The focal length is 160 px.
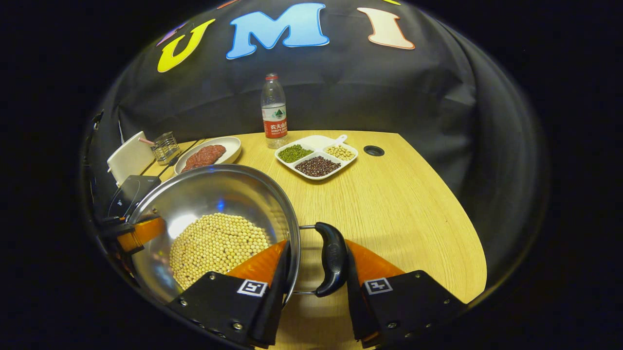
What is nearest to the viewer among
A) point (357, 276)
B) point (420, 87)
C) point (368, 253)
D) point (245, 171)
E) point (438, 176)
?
point (357, 276)

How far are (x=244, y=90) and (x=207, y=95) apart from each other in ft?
0.545

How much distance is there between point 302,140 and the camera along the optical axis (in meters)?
0.398

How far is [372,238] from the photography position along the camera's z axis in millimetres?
178

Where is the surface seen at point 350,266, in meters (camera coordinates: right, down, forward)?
(0.026, 0.069, 0.090)

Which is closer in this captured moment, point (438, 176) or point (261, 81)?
point (438, 176)

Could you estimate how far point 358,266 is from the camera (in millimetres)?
87

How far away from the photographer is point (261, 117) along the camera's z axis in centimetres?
48.4

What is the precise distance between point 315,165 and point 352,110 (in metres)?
0.280

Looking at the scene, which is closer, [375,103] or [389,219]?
[389,219]

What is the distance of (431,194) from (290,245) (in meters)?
0.270

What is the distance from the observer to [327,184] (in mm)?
273

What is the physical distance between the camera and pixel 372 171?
296mm

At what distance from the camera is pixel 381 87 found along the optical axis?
14.41 inches

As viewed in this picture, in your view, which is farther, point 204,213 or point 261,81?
point 261,81

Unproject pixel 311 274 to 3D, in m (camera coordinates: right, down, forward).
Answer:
(-0.001, 0.123, 0.145)

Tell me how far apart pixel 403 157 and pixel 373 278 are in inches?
13.90

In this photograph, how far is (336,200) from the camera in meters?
0.241

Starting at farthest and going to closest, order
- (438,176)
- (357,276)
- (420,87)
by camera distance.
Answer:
1. (420,87)
2. (438,176)
3. (357,276)

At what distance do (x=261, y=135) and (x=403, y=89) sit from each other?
0.504 metres

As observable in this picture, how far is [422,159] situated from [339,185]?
0.839ft

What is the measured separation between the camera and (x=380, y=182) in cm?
26.9

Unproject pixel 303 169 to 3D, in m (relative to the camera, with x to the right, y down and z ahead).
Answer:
(-0.016, -0.020, 0.298)
